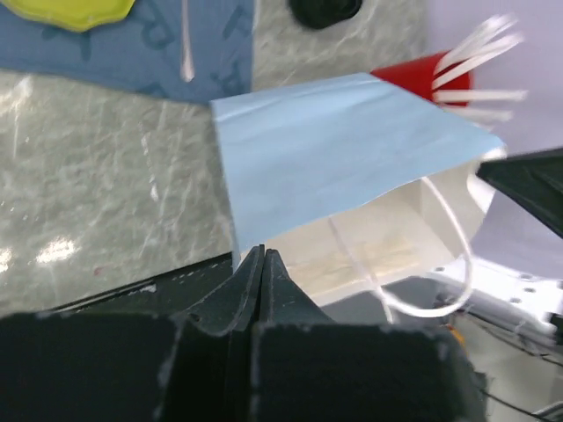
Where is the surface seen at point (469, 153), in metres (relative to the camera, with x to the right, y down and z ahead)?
(0.136, -0.043, 0.245)

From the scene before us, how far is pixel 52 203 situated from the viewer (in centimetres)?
41.0

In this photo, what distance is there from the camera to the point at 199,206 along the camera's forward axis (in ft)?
1.665

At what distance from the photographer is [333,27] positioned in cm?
58.7

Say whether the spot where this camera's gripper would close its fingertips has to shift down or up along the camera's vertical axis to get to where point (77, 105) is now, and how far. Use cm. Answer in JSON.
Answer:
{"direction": "up", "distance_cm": 14.6}

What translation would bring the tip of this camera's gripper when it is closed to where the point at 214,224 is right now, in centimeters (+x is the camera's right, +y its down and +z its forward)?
(-9.5, 0.0, 37.5)

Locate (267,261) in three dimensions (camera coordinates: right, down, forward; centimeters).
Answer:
(-0.4, 1.7, 12.2)

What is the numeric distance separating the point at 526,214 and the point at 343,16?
1.721 feet

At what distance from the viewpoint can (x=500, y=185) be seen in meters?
0.257

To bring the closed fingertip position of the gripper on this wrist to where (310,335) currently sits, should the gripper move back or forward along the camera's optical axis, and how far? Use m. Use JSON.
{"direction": "back", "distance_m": 0.117}

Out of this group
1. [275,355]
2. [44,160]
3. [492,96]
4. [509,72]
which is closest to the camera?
[275,355]

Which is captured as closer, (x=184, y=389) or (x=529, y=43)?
(x=184, y=389)

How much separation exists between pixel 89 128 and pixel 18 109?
0.070m

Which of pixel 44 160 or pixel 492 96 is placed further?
pixel 492 96

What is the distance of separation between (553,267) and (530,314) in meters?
0.321

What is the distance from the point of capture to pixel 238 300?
8.7 centimetres

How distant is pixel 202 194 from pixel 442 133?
0.339 m

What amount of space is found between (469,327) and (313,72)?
743 millimetres

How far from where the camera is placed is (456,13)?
690 millimetres

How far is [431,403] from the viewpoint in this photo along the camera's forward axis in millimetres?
29

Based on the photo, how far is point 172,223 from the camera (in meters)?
0.491

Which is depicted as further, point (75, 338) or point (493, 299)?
point (493, 299)

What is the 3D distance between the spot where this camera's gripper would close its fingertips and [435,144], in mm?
184

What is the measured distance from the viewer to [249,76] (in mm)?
517

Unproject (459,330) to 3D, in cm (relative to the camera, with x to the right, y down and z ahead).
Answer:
(46.7, 30.4, 88.8)

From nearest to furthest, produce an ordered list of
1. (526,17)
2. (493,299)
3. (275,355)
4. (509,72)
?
(275,355), (493,299), (526,17), (509,72)

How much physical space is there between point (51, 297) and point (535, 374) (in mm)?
921
